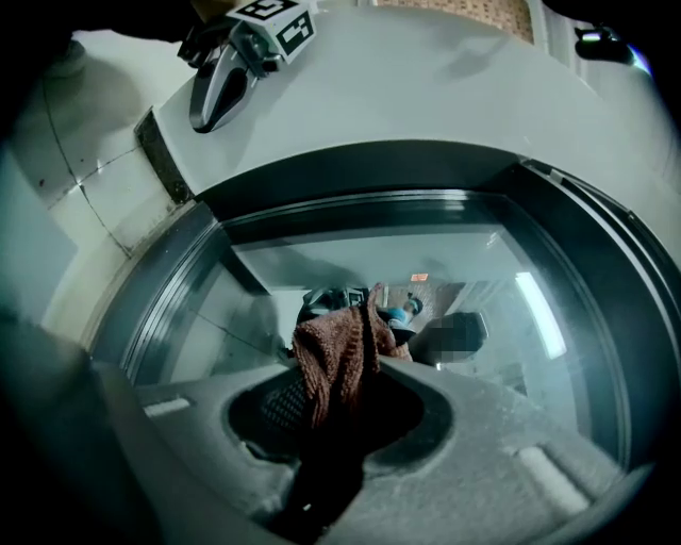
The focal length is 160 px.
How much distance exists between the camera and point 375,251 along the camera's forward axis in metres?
0.452

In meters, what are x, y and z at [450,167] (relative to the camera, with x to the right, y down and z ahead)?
(0.214, -0.207, 0.248)

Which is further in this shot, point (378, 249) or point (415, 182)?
point (378, 249)

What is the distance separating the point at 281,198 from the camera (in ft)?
1.091

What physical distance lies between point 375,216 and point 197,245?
441 millimetres

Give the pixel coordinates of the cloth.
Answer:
(331, 360)

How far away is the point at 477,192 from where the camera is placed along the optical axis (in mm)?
269

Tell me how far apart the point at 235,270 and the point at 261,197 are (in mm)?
391

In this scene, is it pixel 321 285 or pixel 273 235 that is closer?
pixel 273 235

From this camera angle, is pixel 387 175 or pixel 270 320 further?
pixel 270 320

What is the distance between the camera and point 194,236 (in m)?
0.307

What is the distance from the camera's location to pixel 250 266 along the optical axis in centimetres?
55.5

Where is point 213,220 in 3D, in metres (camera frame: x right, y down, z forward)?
(-0.352, -0.142, 0.361)

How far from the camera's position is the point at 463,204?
0.298 m

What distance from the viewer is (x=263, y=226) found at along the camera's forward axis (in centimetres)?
39.3

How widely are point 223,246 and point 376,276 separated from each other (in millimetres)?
495

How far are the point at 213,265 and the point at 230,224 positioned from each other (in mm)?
124

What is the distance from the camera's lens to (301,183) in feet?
1.006

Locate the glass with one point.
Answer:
[447,265]
